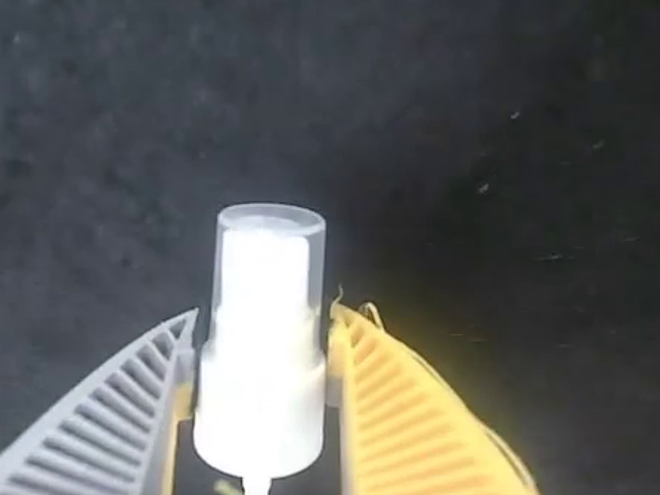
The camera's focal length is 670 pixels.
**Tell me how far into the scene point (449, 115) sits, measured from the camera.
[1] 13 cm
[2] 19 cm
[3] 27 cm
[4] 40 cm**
[1]

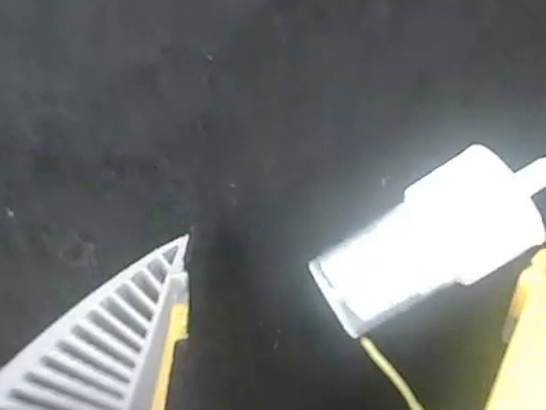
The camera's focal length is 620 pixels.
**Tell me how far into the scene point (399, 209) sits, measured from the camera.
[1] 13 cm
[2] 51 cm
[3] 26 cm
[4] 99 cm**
[1]

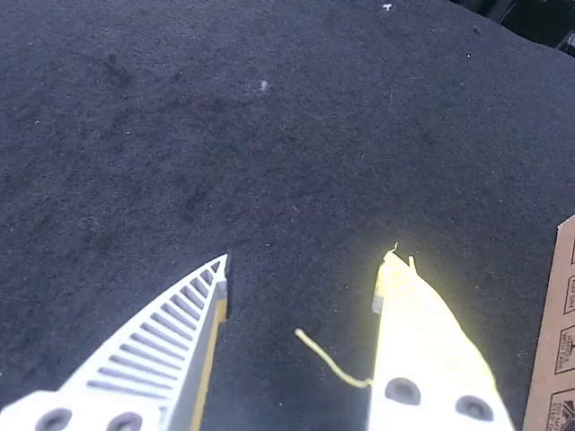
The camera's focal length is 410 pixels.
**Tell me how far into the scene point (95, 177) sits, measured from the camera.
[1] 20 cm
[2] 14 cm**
[1]

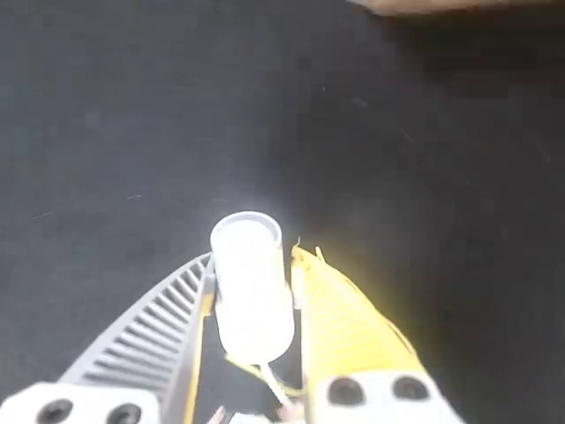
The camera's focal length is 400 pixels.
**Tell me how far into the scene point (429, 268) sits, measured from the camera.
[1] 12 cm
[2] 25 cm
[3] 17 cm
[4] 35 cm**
[3]

